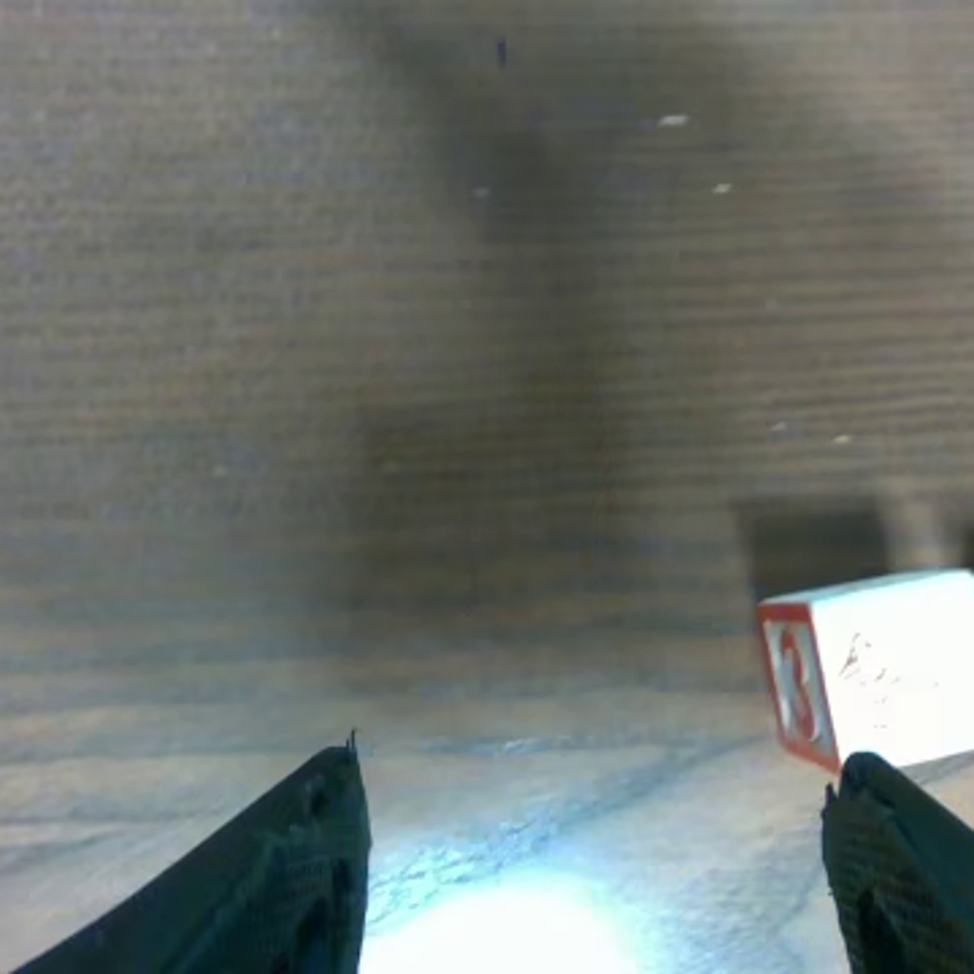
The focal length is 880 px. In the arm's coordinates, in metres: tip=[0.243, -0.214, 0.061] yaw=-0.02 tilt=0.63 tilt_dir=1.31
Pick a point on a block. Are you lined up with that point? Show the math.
Block: at (883, 685)
Going straight down, the gripper lands at: (530, 724)
Error right in the picture ≈ 0.056 m
Error up in the picture ≈ 0.009 m
Picture right, in the arm's axes = (cos(yaw), sin(yaw)) = (cos(-0.02), sin(-0.02)) = (1.000, -0.020)
Picture up, in the arm's axes = (-sin(yaw), cos(yaw)) = (0.020, 1.000)
Move = error right × picture right + error up × picture up = 0.056 × (1.000, -0.020) + 0.009 × (0.020, 1.000) = (0.056, 0.008) m
Goal = tip + move = (0.243, -0.214) + (0.056, 0.008) = (0.299, -0.206) m
Length of the move = √(0.056² + 0.008²) = 0.057 m
Lined up (within 0.02 m)? 0.057 ≥ 0.02, so no
